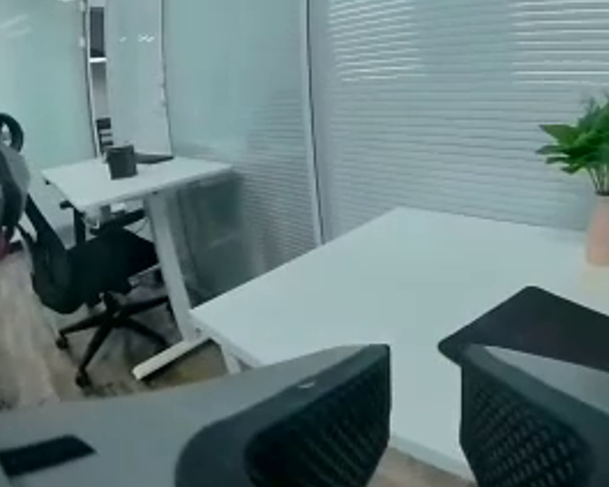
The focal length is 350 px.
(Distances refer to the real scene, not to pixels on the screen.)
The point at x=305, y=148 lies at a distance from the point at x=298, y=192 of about 6.8 inches.
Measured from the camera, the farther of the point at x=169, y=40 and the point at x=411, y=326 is the point at x=169, y=40.
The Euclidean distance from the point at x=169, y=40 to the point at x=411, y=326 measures 75.7 inches.
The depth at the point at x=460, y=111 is 29.2 inches.
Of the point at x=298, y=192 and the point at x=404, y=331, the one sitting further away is the point at x=298, y=192.
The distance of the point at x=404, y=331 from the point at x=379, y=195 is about 24.2 inches.
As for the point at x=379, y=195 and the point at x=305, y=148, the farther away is the point at x=305, y=148.
